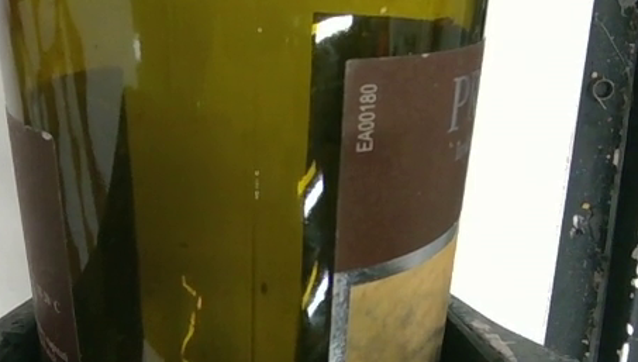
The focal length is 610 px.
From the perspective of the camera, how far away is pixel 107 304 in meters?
0.077

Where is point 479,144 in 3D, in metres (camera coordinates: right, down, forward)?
(0.049, -0.011, 0.194)

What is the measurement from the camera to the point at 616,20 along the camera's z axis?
192 mm

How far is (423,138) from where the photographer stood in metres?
0.077

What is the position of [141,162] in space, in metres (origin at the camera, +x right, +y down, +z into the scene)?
(-0.021, -0.002, 0.071)

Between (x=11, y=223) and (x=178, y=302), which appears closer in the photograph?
(x=178, y=302)

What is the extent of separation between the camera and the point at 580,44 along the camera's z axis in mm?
190

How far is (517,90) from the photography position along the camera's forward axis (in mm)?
192

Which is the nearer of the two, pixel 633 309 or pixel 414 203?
pixel 414 203

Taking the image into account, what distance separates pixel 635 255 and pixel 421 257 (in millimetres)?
142

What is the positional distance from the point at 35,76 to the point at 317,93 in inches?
1.39

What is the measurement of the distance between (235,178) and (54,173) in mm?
25

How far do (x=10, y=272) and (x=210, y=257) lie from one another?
0.520 feet

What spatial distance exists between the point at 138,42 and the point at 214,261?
0.027 metres

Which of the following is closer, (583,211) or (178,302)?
(178,302)

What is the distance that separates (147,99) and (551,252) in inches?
6.40

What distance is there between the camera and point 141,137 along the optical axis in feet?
0.230

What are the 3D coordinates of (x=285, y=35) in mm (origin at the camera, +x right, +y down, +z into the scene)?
(-4, -16, 67)

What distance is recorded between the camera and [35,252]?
3.28 inches

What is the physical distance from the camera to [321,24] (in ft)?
0.223

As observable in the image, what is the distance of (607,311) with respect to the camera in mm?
202
